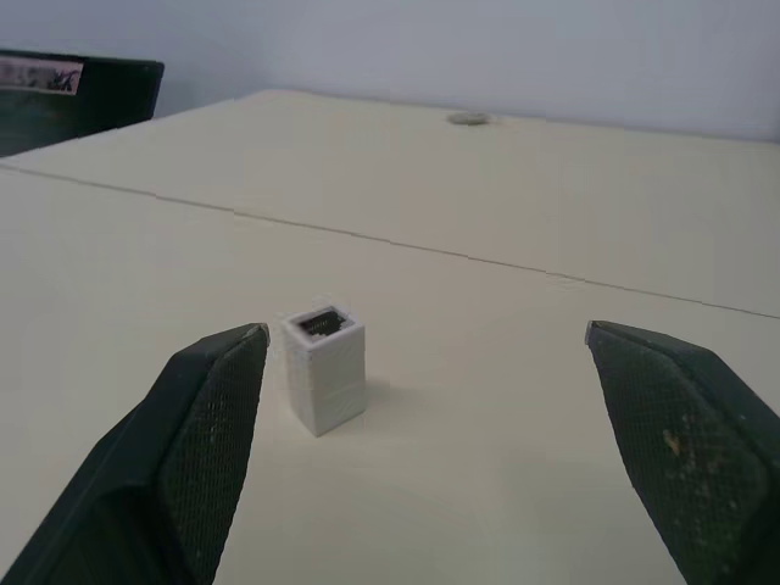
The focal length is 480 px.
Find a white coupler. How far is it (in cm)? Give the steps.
Position in the image: (324, 368)
Endpoints: (320, 308), (333, 428)
Size in the image = sqrt((333 - 320)^2 + (428 - 308)^2) = 121 px
Actual size ≈ 4.0 cm
Depth = focal length * actual size / size in the image = 480 * 4.0 / 121 = 15.9 cm
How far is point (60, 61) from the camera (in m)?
0.74
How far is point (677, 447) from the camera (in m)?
0.07
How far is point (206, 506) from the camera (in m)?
0.07
